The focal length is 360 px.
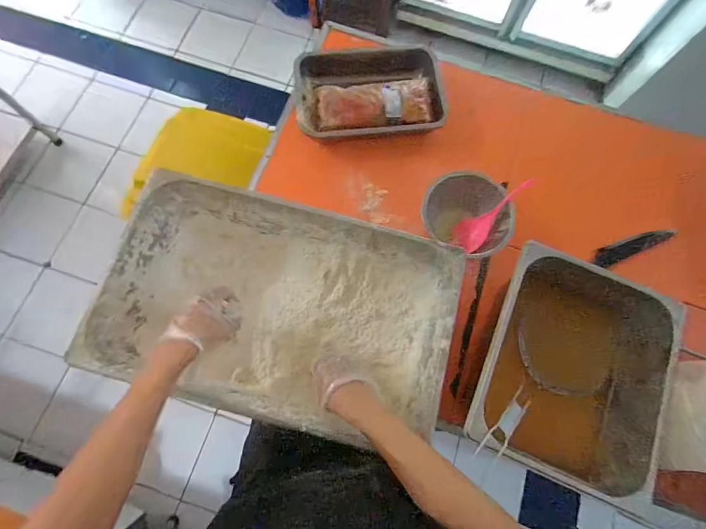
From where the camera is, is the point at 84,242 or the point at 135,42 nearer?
the point at 84,242

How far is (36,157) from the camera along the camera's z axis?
1648mm

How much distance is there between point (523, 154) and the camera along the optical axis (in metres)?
0.84

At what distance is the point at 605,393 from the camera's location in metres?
0.58

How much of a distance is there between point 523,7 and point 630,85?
591 millimetres

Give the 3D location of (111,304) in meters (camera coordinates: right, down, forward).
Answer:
(-0.365, 0.060, 0.549)

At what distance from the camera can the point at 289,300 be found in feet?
2.23

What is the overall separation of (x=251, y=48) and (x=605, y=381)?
7.003 feet

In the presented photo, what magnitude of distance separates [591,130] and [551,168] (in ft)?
0.35

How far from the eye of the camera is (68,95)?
177.5 cm

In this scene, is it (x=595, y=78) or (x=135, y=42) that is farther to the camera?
(x=135, y=42)

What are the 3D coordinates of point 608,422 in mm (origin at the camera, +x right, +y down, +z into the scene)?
(402, 249, 569)

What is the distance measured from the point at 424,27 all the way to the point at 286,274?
1.87 m

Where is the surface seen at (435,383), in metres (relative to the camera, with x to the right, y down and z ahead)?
(0.118, 0.170, 0.518)

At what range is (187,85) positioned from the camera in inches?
80.62

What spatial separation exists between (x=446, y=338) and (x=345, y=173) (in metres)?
0.41

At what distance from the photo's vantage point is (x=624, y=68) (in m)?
1.66

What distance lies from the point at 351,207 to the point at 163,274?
38.9cm

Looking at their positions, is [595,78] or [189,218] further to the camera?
[595,78]

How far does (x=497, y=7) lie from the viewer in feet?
5.47

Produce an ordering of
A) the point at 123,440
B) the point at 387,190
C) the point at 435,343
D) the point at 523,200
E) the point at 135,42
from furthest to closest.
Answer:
the point at 135,42, the point at 523,200, the point at 387,190, the point at 435,343, the point at 123,440

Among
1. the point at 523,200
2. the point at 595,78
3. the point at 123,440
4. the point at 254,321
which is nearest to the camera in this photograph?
the point at 123,440

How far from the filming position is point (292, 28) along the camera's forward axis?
1.94 m
